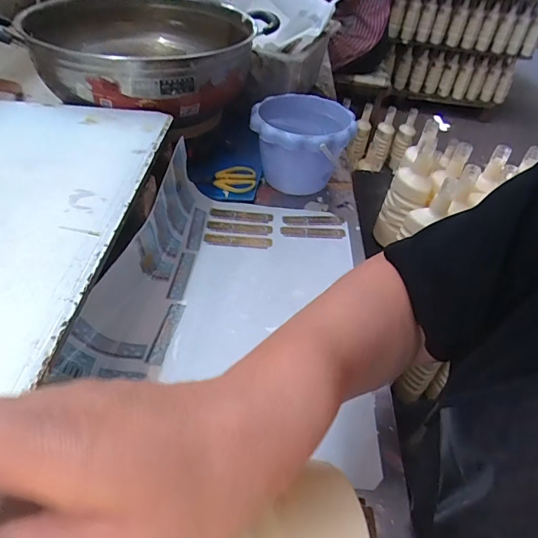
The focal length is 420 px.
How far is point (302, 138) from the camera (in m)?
0.611
